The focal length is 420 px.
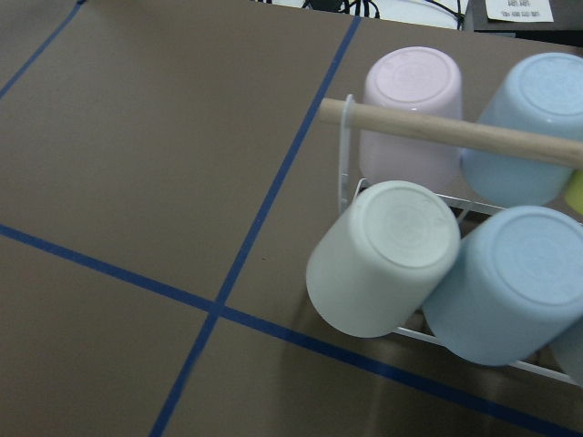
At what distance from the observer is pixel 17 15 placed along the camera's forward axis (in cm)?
61.8

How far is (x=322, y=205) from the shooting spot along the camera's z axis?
40.6cm

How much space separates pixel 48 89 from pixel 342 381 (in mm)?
495

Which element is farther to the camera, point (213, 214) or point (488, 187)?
point (213, 214)

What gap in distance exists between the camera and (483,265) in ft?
0.642

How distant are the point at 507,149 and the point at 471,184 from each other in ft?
0.306

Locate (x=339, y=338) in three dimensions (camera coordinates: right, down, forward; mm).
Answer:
(38, 99, 344)

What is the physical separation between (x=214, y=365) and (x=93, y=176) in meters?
0.250

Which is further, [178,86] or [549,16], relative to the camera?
[549,16]

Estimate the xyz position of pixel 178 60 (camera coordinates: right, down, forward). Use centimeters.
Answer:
(-14.4, -19.7, 52.8)

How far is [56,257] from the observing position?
0.412 meters

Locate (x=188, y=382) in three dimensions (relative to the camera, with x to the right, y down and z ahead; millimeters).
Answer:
(-85, 134, 341)

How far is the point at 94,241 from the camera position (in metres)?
0.415

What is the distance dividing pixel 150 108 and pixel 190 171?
0.111 metres

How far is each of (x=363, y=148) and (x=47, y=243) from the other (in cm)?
32.7

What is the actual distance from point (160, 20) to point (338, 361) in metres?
0.499

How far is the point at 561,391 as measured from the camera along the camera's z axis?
30.7 centimetres

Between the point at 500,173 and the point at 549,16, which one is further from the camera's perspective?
the point at 549,16

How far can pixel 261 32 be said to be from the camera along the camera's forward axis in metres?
0.535

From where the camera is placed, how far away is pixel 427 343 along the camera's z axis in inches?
13.12

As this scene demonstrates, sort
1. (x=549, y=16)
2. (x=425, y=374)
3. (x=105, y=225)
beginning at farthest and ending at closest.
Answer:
(x=549, y=16), (x=105, y=225), (x=425, y=374)

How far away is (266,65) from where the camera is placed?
506 mm

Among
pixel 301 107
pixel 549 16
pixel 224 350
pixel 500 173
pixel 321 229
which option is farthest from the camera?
pixel 549 16
